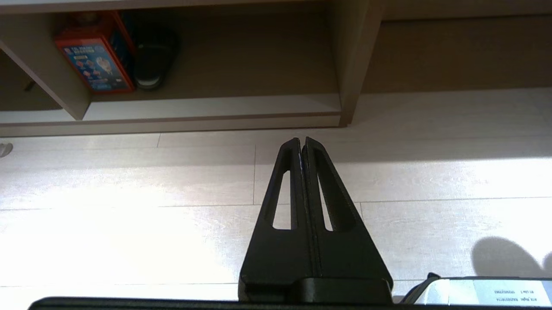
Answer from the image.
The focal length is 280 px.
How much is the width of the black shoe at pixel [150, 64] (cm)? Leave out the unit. 11.8
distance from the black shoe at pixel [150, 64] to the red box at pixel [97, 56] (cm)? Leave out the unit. 14.0
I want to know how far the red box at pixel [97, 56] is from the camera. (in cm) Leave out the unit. 78.0
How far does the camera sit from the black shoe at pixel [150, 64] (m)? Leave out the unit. 0.866
